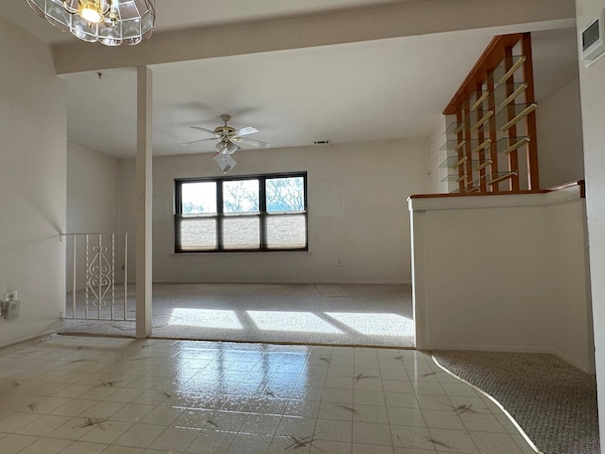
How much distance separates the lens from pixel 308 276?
18.7 feet

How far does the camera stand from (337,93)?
12.2ft

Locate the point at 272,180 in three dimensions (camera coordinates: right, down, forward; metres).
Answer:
(-0.59, -0.92, 5.96)

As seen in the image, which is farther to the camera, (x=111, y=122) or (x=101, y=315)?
(x=111, y=122)

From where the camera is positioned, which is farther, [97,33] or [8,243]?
[8,243]

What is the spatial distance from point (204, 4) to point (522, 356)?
342 cm

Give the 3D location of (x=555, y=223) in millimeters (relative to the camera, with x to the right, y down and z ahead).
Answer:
(1694, -27, 2030)

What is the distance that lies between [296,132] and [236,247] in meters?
2.49

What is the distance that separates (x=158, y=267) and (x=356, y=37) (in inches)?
217

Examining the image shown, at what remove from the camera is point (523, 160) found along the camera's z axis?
12.4 ft

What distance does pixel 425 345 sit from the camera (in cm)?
222

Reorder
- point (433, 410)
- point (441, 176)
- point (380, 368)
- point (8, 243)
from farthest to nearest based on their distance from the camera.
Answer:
point (441, 176) > point (8, 243) > point (380, 368) > point (433, 410)

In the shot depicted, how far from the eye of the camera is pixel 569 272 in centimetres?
194

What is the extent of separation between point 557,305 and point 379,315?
5.05 feet

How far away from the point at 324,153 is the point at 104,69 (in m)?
3.73

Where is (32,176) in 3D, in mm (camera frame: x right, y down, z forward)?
(-2317, -435, 2596)

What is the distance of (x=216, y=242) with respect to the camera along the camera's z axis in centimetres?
603

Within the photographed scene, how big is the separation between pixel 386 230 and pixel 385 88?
261cm

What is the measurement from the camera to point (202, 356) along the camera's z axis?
6.94 ft

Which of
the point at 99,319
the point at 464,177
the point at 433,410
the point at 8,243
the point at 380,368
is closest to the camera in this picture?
the point at 433,410

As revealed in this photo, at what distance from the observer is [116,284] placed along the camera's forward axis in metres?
5.91

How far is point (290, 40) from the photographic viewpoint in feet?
8.22

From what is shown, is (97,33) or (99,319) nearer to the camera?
(97,33)
